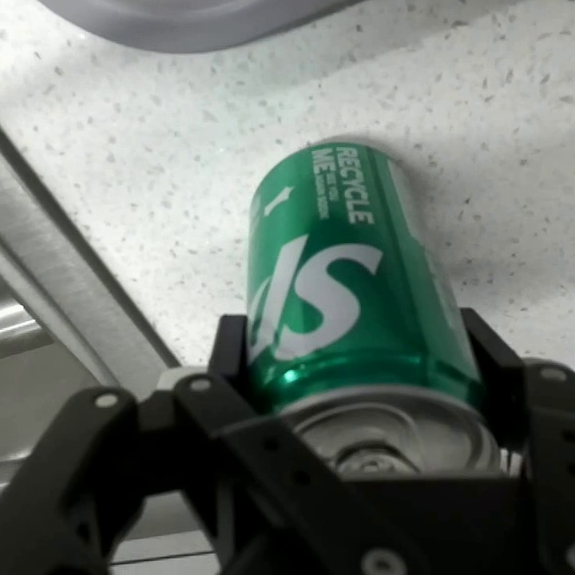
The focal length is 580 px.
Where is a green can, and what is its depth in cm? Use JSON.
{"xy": [355, 334], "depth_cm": 12.9}
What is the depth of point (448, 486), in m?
0.09
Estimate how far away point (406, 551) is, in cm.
7.0
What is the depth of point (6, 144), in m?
0.20
